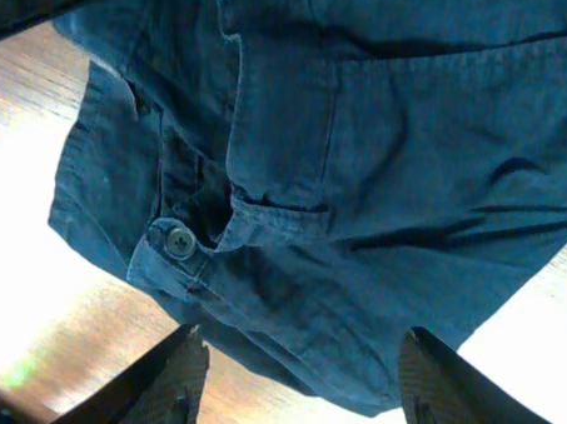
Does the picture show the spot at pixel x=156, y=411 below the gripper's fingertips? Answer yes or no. Yes.
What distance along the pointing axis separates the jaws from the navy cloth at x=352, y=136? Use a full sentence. Along the gripper's pointing direction, the navy cloth at x=352, y=136 lies ahead of the fingertips by 0.092 m.
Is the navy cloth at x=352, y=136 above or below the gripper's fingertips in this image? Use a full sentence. In the image, the navy cloth at x=352, y=136 is above the gripper's fingertips.
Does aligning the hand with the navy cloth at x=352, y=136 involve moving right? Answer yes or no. Yes
